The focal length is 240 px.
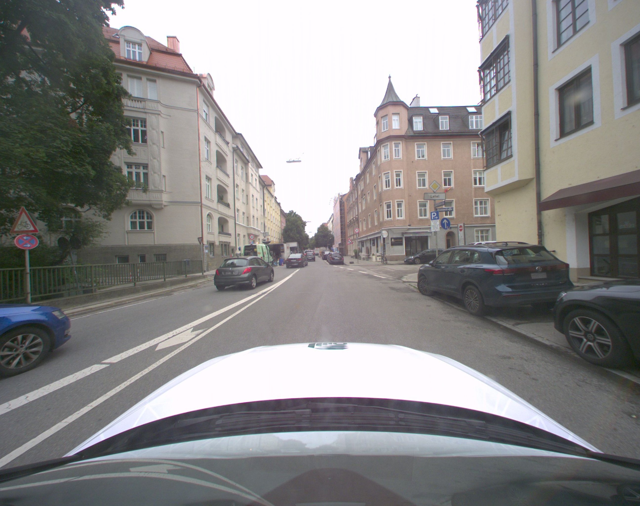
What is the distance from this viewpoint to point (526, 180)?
9.90 metres

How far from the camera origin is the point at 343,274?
1593cm

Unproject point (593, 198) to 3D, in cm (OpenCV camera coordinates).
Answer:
(780, -151, 695)

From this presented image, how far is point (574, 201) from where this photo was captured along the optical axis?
7464 millimetres

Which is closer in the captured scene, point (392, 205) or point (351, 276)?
point (351, 276)

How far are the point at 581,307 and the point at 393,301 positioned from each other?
4.25 metres

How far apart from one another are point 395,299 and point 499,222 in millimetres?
7857

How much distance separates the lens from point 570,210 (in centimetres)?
835

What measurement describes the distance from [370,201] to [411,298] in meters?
29.7

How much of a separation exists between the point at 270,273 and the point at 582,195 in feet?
40.6

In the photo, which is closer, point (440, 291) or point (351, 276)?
point (440, 291)

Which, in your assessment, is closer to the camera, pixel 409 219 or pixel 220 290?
pixel 220 290

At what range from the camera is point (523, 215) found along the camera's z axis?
33.5 feet

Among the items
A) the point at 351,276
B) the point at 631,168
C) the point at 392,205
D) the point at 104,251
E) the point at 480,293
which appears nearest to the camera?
the point at 480,293

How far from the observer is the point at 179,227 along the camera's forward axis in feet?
73.4

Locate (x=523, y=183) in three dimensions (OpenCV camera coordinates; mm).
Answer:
(8356, -2811, 10041)

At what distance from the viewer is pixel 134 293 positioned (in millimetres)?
9999

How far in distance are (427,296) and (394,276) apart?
6.21 meters

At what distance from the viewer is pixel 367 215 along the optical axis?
3809 cm

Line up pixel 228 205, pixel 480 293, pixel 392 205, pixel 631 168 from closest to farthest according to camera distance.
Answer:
1. pixel 480 293
2. pixel 631 168
3. pixel 392 205
4. pixel 228 205

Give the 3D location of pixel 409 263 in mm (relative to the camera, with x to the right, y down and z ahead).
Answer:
(8579, 1227, 24144)

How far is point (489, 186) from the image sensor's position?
1165 centimetres

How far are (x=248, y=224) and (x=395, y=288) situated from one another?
33578 mm
